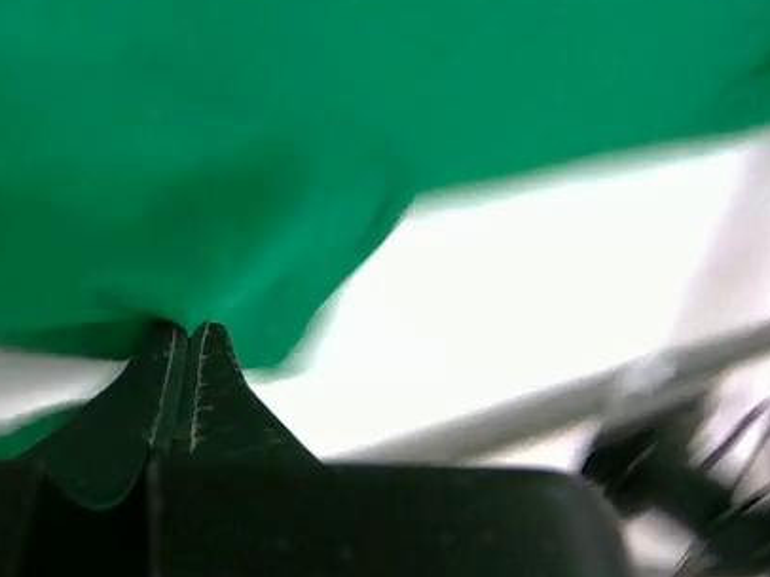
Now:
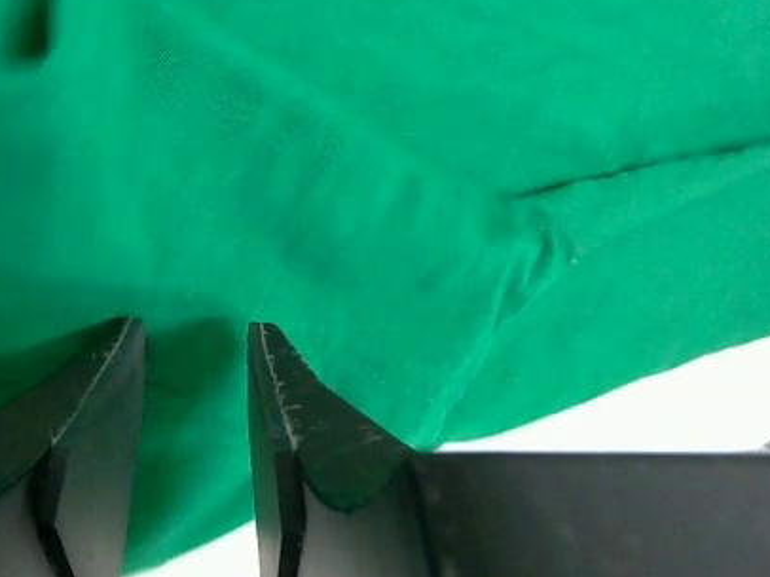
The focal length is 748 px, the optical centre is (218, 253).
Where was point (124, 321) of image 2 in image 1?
on the gripper
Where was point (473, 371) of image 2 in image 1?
[360, 252]
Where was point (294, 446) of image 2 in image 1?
on the gripper
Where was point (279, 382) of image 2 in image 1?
on the gripper
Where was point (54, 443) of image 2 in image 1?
on the gripper
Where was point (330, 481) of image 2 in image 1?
on the gripper
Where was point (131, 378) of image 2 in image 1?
on the gripper
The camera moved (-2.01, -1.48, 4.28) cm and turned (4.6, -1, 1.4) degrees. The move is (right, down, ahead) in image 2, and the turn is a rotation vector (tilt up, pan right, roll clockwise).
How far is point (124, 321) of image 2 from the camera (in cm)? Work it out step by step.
In image 1: it moves with the camera, so can't triangulate
Estimated depth ≈ 14.2 cm
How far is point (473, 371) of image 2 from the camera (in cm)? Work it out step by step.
In image 1: (360, 252)
Lens distortion: small
Corrected for the turn = (360, 252) rotated by (-4.6, 1, -1.4) degrees = (375, 309)
Disparity in x = 375 - 473 = -98 px
Pixels from centre = 375 - 218 = 157 px
Depth = (focal length * move right - pixels from centre * move ahead) / disparity = (748 * (-2.01) - 157 * 4.28) / (-98) = (-1503.48 - 671.96) / (-98) = -2175.44 / (-98) = 22.2 cm
